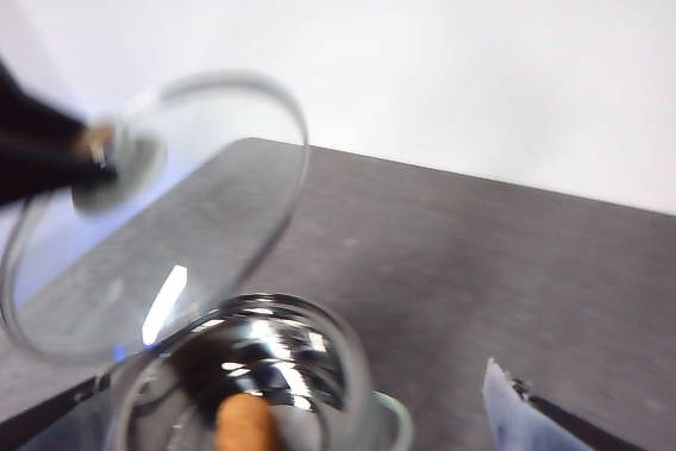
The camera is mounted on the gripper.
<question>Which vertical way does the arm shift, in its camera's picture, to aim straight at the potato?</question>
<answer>down</answer>
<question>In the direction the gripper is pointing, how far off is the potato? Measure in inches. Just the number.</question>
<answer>10.4</answer>
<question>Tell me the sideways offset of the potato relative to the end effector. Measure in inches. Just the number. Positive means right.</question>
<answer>-2.0</answer>
